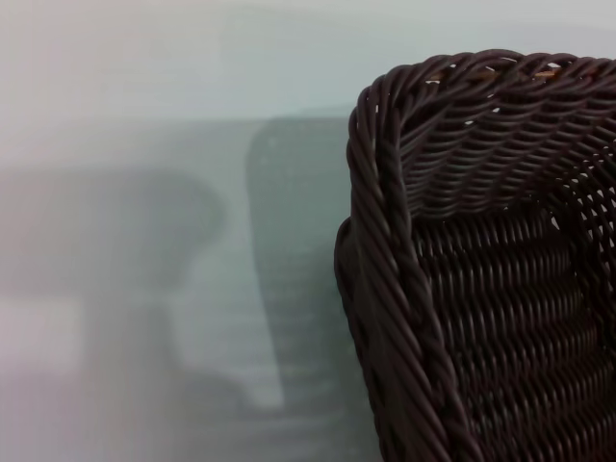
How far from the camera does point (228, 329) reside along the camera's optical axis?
0.26 m

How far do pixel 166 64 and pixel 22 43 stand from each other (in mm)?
64

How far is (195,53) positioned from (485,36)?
0.19 m

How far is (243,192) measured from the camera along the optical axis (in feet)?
0.93

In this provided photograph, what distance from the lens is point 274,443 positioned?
0.25 m

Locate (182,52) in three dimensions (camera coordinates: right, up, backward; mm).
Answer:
(-60, 91, -298)

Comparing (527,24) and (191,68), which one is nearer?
(191,68)

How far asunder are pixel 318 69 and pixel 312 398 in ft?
0.58

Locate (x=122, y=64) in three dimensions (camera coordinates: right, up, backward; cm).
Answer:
(-8.6, 8.2, -28.4)

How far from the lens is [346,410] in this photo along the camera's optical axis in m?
0.26

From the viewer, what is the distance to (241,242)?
274 millimetres

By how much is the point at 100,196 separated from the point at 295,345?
0.11 meters

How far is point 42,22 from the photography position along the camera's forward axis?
10.92 inches

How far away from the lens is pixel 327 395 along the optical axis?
26.3cm

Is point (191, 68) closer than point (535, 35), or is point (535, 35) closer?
point (191, 68)

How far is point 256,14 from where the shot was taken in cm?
32.1

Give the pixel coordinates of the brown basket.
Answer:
[463, 269]
